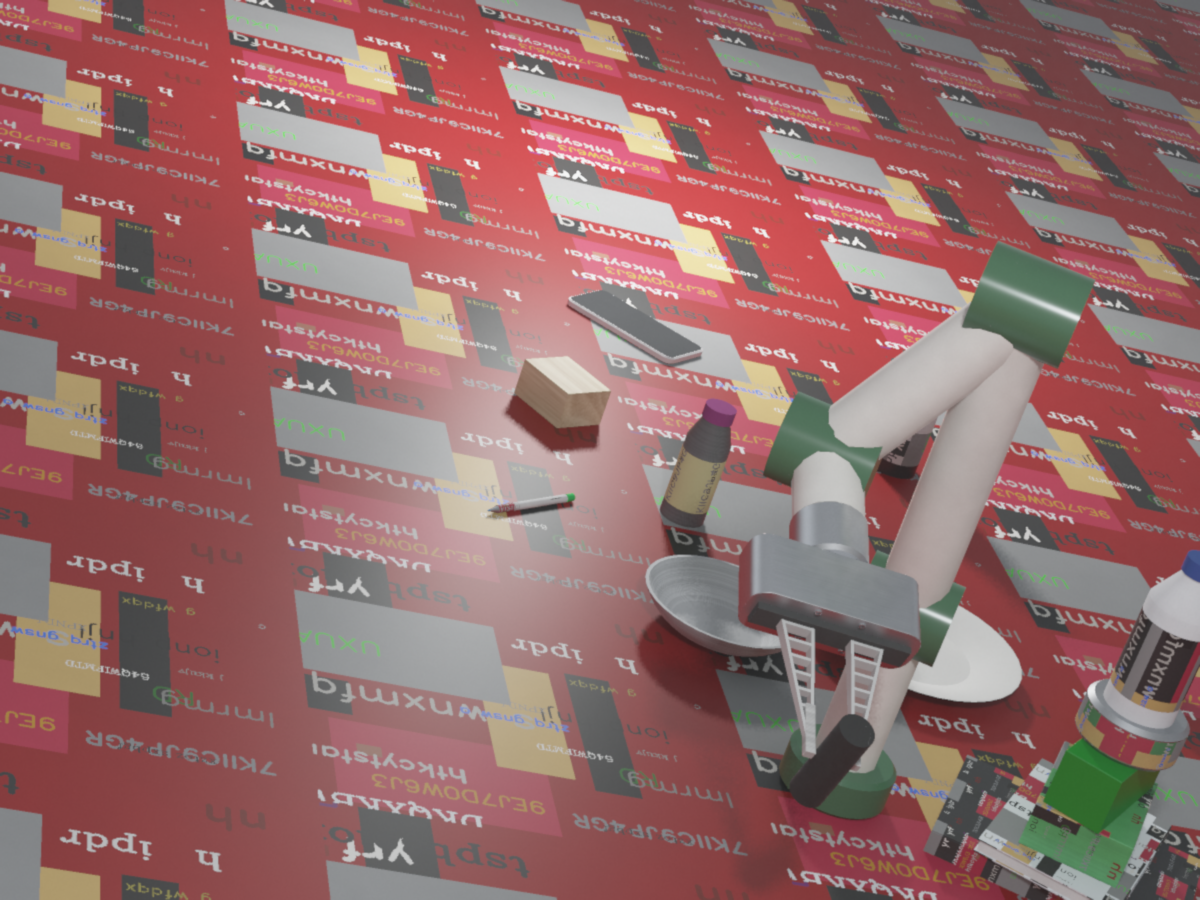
Depth of the block located at (562,392) from the viewer? Give it in feet. Number only.
8.8

Pick the farther one: the can located at (1128,734) or the spot at pixel (1060,704).
spot at pixel (1060,704)

What depth does the camera see the spot at pixel (917,26) at? Give it in feet. Number only.
14.7

Which one's nearer, the cylinder located at (832,760) or the phone located at (635,326)?
cylinder

